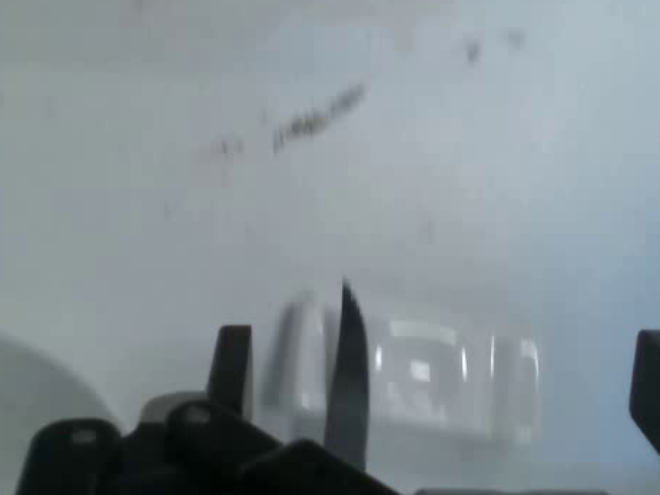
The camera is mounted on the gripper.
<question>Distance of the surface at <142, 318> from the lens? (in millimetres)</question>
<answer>about 331 millimetres</answer>
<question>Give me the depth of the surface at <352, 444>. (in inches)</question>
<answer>about 13.0 inches</answer>
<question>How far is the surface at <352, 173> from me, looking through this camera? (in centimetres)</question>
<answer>about 34.9 centimetres</answer>
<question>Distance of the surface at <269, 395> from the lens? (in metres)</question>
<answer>about 0.342 metres</answer>
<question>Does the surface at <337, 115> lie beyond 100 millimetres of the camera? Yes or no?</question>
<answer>yes</answer>
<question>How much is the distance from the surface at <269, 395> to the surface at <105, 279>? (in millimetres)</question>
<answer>about 78 millimetres</answer>
